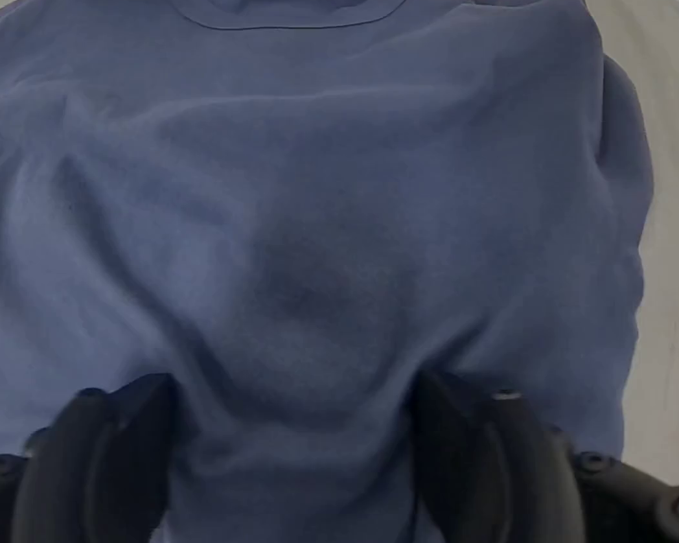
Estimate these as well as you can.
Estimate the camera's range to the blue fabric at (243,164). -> Looks like 15.1 centimeters.
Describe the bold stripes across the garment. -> The garment has no stripes; it is a plain solid color with wrinkles and shadows.
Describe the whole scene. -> A plain blue garment with a rounded neckline lies spread out on a pale surface, with soft folds running across it. Two dark gripper fingers reach in from the bottom left and bottom right, pressing against or pinching the cloth.
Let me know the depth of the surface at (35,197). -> The depth is 14.9 centimeters.
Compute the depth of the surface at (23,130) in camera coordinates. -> I'd estimate 16.0 centimeters.
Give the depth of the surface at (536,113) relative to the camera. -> It's about 16.8 centimeters away.
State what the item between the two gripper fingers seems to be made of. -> Soft woven or knit fabric
